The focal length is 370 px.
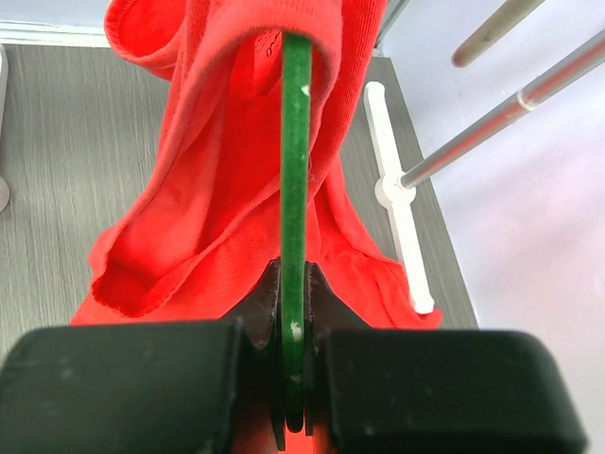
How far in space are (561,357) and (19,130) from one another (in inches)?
21.79

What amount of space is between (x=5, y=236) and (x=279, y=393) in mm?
446

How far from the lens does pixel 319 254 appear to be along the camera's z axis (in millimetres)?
487

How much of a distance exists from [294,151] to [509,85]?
52.0cm

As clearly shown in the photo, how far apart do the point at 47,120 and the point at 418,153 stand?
1.761ft

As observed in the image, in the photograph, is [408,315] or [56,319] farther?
[408,315]

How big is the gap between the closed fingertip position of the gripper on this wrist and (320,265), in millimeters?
354

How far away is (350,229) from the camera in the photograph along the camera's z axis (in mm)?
509

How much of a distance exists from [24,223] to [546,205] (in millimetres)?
611

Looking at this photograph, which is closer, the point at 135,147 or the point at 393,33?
the point at 135,147

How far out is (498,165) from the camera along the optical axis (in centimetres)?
50.2

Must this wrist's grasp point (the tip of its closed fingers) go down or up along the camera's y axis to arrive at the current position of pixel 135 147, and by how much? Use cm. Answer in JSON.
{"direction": "up", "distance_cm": 12.0}

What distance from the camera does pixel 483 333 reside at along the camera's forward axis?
0.113ft

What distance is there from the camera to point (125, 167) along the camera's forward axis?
1.514 ft

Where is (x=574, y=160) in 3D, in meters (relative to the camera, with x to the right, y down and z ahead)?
(0.305, -0.075, 0.413)

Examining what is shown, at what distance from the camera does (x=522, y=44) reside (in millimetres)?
458

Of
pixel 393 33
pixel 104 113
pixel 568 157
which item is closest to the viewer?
pixel 568 157

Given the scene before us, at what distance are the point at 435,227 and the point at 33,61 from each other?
0.60m

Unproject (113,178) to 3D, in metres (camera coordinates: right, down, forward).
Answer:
(-0.235, -0.059, 0.454)

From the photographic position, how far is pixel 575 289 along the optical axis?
1.412ft

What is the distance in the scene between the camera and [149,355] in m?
0.03

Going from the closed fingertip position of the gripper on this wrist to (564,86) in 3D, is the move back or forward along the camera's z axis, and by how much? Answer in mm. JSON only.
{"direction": "forward", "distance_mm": 170}

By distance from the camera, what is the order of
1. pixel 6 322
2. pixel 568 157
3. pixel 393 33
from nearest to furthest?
pixel 6 322, pixel 568 157, pixel 393 33

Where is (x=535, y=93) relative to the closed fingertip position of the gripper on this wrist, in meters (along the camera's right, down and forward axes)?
(0.214, -0.139, 0.184)

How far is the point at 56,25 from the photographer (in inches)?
19.39

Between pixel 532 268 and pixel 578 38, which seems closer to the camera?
pixel 578 38

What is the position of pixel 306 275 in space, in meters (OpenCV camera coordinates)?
(0.001, 0.016, 0.122)
